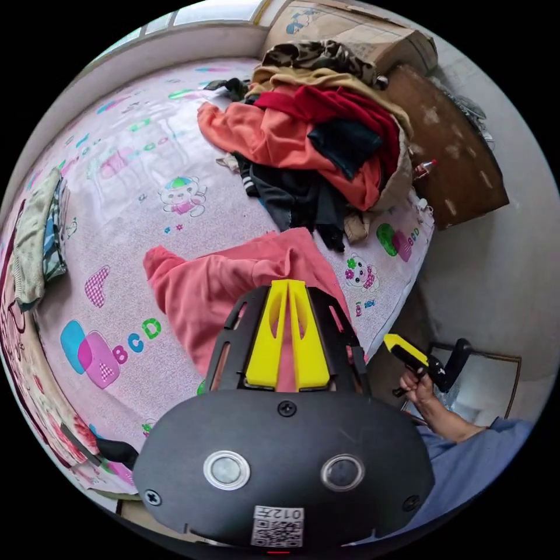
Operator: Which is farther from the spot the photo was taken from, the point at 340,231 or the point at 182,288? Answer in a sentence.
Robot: Between the point at 340,231 and the point at 182,288, the greater distance from the camera belongs to the point at 340,231.
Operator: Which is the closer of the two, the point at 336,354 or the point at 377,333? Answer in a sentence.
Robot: Between the point at 377,333 and the point at 336,354, the nearer to the camera turns out to be the point at 336,354.
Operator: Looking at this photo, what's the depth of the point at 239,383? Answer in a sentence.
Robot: The estimated depth of the point at 239,383 from the camera is 2.4 in.
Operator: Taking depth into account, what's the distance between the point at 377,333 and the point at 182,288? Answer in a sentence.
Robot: As the crow flies, the point at 377,333 to the point at 182,288 is 21.3 in.
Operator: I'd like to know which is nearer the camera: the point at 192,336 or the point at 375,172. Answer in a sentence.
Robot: In the depth comparison of the point at 192,336 and the point at 375,172, the closer one is the point at 192,336.
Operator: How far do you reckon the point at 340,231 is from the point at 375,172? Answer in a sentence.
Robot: The Euclidean distance from the point at 340,231 to the point at 375,172 measures 9.1 in.
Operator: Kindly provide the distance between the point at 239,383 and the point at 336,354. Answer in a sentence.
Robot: The 3D distance between the point at 239,383 and the point at 336,354 comes to 1.8 in.
